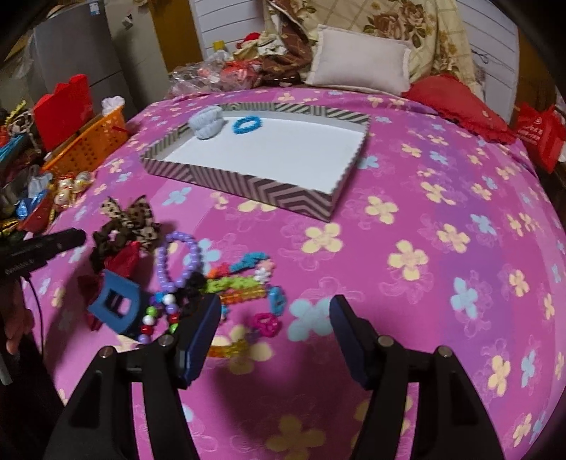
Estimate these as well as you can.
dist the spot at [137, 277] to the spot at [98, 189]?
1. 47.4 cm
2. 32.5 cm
2
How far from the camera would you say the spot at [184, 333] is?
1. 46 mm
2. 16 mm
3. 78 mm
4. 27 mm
3
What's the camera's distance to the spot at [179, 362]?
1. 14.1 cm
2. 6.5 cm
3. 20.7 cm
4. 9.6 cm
2
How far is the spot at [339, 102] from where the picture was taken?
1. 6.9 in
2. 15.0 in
2
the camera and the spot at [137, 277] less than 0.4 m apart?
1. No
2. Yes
2
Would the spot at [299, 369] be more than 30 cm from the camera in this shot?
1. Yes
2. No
2
